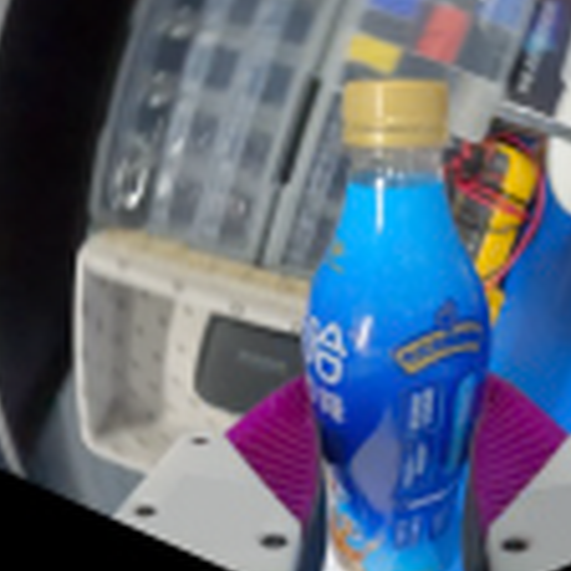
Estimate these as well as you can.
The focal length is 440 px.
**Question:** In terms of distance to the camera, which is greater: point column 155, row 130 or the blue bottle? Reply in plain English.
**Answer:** point column 155, row 130

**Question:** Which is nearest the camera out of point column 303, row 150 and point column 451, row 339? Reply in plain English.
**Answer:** Going with point column 451, row 339.

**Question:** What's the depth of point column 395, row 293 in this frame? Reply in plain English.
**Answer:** The camera is 0.092 meters from point column 395, row 293.

